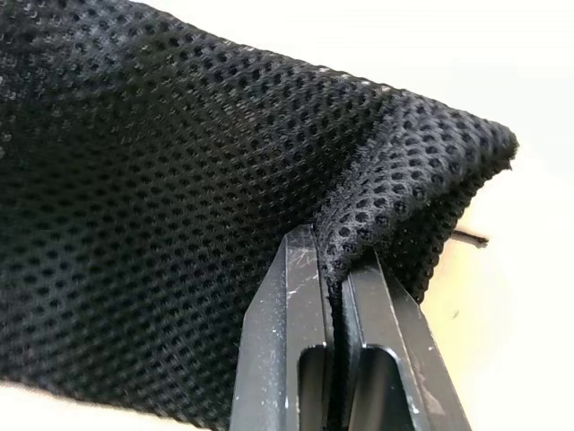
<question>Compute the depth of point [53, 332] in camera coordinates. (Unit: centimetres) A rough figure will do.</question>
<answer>8 cm</answer>
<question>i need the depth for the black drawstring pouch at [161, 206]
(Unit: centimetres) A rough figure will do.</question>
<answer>8 cm</answer>
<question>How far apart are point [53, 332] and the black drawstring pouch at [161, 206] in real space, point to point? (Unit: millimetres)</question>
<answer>37 mm</answer>
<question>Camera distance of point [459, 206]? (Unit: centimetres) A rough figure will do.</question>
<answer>8 cm</answer>
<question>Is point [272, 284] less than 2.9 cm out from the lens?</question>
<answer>no</answer>
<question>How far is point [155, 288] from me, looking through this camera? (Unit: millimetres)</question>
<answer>84 mm</answer>
